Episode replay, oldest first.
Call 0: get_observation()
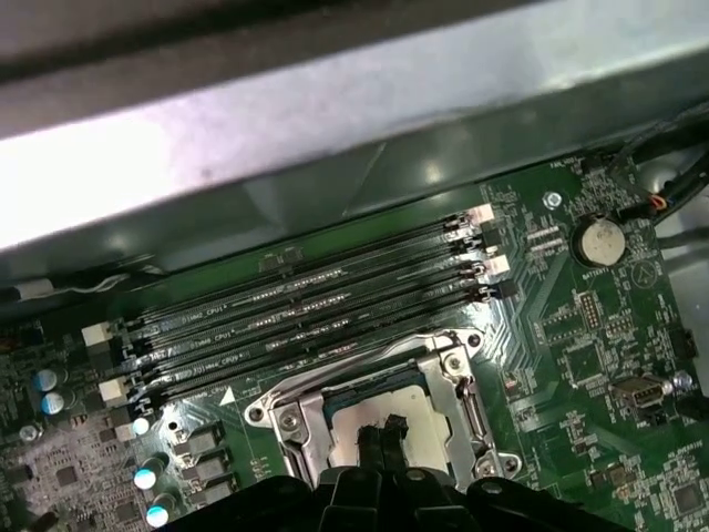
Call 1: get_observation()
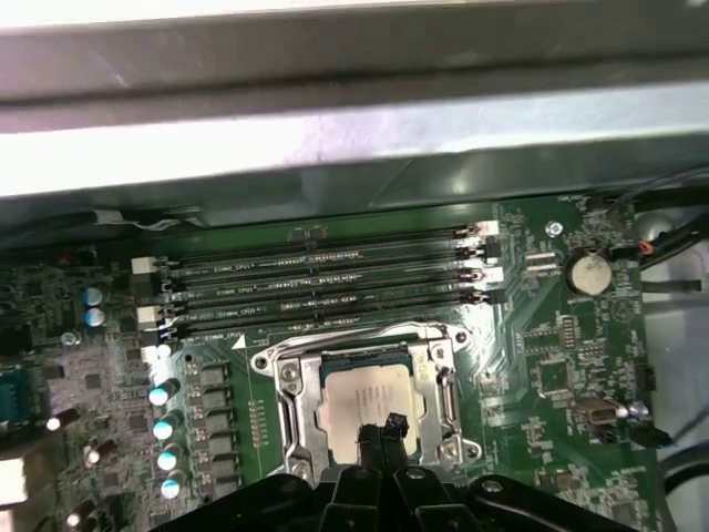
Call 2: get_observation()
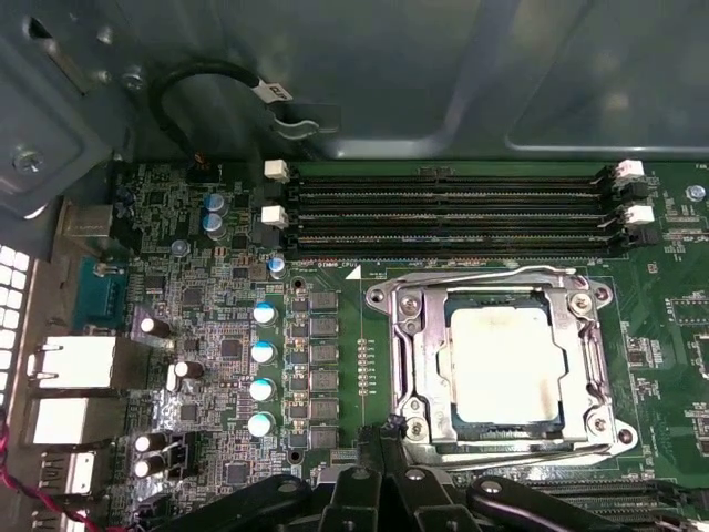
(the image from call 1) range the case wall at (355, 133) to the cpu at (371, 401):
0.164 meters
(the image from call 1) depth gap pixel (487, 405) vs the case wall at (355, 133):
0.158 meters
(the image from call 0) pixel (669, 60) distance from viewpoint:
0.034 meters
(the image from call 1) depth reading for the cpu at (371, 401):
0.200 meters
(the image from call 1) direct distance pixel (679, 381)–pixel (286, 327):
0.215 meters
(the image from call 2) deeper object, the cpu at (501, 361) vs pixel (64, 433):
The cpu at (501, 361)
